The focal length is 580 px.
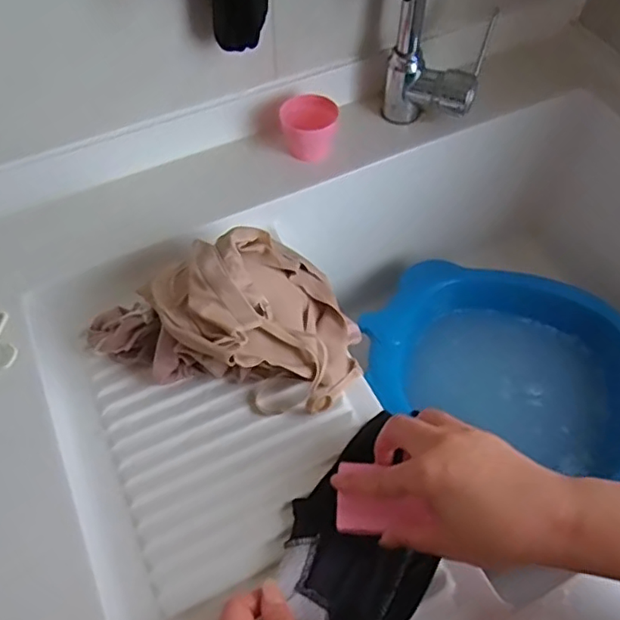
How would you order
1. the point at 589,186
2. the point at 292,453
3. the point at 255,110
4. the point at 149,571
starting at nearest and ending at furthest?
1. the point at 149,571
2. the point at 292,453
3. the point at 255,110
4. the point at 589,186

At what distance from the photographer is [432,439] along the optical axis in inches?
14.98

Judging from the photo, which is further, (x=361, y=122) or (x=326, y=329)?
(x=361, y=122)

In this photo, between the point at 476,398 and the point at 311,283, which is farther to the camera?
the point at 476,398

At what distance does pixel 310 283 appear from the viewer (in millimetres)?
500

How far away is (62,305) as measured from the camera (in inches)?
22.48

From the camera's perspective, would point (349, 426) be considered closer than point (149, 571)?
No

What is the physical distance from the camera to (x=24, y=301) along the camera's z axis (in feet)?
1.73

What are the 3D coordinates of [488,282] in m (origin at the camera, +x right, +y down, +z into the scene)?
(0.221, -0.034, 0.713)

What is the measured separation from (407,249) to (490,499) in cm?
57.2

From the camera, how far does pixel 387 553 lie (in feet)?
1.34

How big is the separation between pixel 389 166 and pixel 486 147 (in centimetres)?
13.8

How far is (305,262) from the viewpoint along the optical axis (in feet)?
1.67

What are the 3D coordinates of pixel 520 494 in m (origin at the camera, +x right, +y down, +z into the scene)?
(0.124, 0.109, 0.339)

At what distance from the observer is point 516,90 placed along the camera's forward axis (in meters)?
0.82

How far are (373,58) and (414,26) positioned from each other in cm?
8.2

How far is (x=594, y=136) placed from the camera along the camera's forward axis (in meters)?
0.66

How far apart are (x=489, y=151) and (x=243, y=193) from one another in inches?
13.16

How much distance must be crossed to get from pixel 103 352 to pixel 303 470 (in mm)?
203

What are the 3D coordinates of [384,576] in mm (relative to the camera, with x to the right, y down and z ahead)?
(51, 183, 396)

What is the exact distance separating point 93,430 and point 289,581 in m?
0.20

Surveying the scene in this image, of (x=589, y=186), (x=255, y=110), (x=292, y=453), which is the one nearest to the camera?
(x=292, y=453)

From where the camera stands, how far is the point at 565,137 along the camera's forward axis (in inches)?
26.92
